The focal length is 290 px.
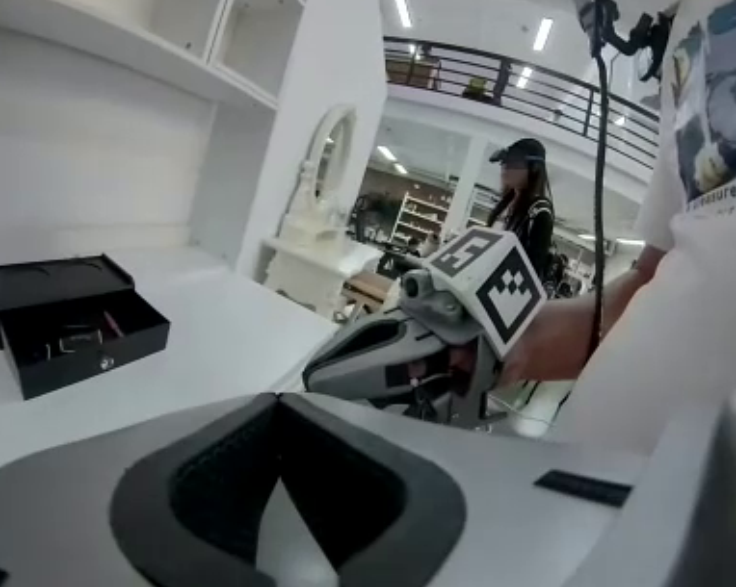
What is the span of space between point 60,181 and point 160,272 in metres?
0.34

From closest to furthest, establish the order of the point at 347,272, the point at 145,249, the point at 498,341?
the point at 498,341 → the point at 145,249 → the point at 347,272

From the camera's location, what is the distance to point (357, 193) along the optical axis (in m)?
2.49

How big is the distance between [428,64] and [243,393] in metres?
5.05

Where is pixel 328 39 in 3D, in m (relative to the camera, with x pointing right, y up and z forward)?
(-0.113, 1.237, 1.117)

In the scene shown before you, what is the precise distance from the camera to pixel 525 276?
218 mm

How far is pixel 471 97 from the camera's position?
3839 millimetres

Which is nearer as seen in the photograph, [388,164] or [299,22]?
[299,22]

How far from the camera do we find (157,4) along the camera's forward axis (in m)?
0.36

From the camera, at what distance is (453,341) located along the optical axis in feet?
0.69

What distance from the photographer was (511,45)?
3.49 metres

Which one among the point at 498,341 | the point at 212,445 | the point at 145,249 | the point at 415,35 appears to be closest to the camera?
the point at 212,445

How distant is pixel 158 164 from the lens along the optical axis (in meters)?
0.61

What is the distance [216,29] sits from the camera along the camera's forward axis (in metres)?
0.38

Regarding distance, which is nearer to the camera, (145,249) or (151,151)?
(151,151)

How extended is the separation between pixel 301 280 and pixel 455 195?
10.907 feet

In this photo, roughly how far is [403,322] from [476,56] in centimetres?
518.1

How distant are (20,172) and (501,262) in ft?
2.62

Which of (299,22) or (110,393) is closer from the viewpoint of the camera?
(110,393)

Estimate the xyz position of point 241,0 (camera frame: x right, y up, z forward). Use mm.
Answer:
(-301, 850, 538)

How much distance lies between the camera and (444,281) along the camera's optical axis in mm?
231

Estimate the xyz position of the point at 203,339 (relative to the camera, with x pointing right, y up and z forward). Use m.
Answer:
(-0.298, -0.095, 0.482)

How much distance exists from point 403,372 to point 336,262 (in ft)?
4.10
